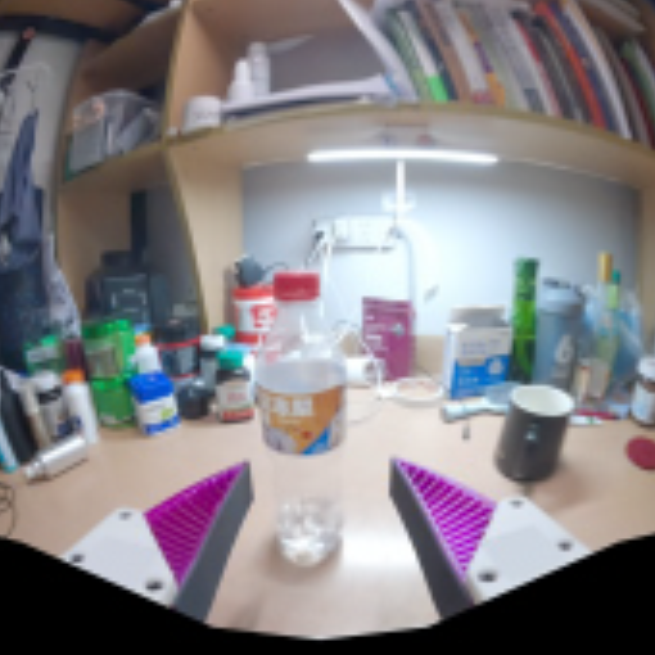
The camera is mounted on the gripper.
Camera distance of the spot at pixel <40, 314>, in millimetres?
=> Roughly 518 mm from the viewpoint.
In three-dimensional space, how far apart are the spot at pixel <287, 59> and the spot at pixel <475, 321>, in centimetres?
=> Approximately 79.3 cm.
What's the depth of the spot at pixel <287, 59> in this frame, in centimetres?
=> It's about 66.7 cm away.
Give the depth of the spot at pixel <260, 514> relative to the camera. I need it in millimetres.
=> 313 mm from the camera.
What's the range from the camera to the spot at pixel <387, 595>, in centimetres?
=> It's 20.8 cm away.
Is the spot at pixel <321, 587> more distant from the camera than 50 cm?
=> No.
